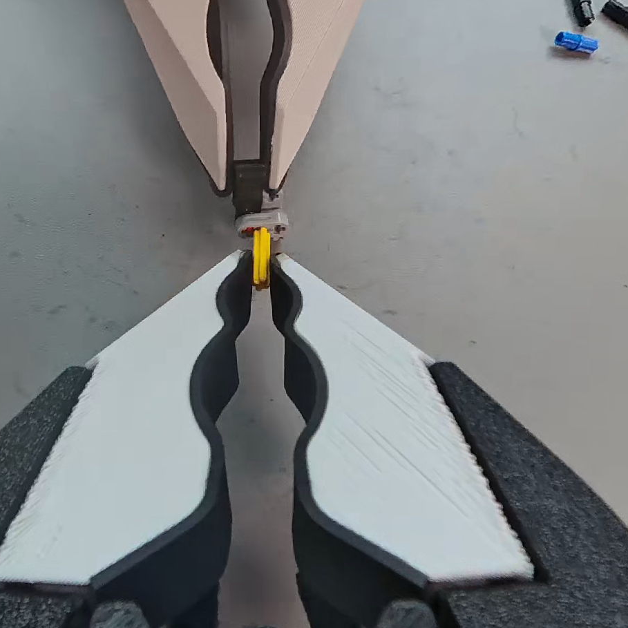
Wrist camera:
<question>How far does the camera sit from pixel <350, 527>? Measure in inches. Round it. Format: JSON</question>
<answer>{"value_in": 3}</answer>
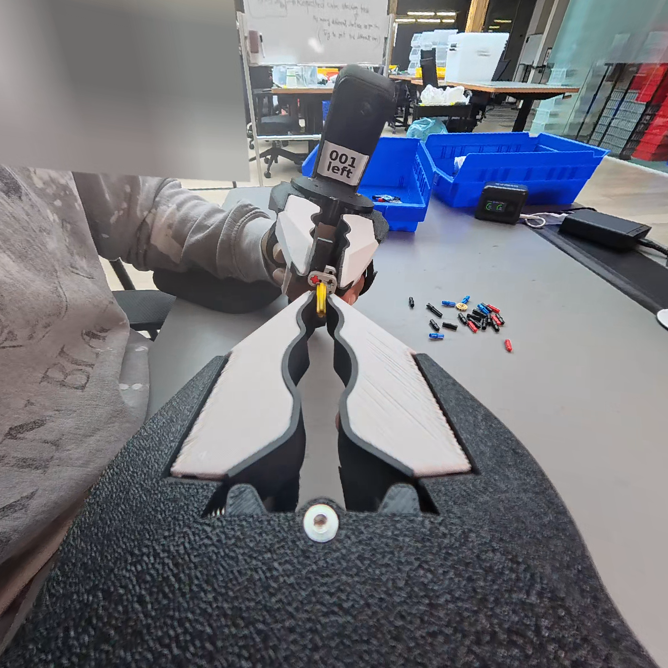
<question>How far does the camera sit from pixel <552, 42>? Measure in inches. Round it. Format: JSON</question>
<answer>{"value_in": 185}</answer>
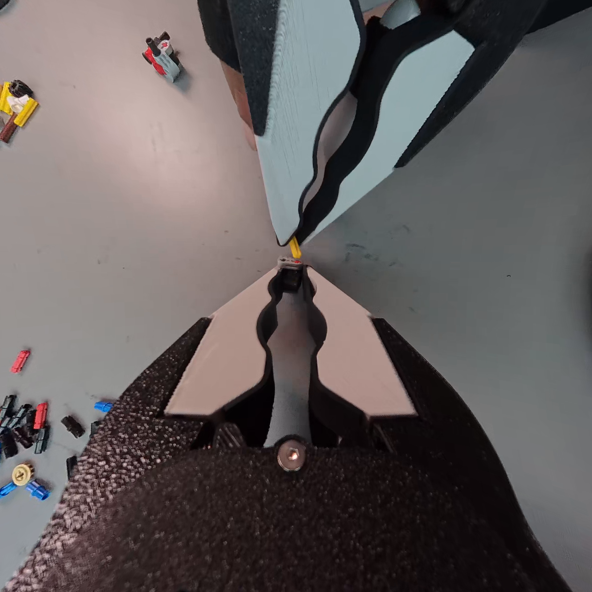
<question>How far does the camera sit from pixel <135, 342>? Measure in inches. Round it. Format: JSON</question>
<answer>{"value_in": 7}</answer>
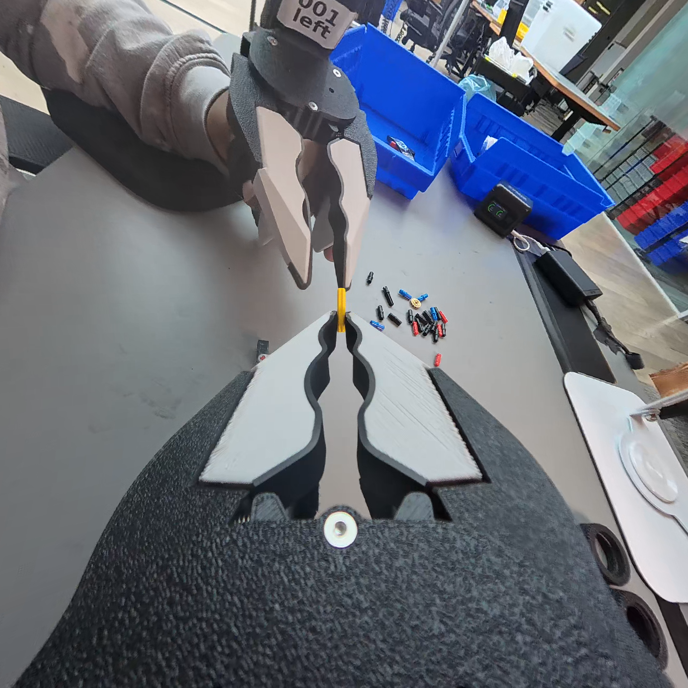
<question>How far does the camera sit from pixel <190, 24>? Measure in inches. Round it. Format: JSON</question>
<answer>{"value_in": 81}</answer>
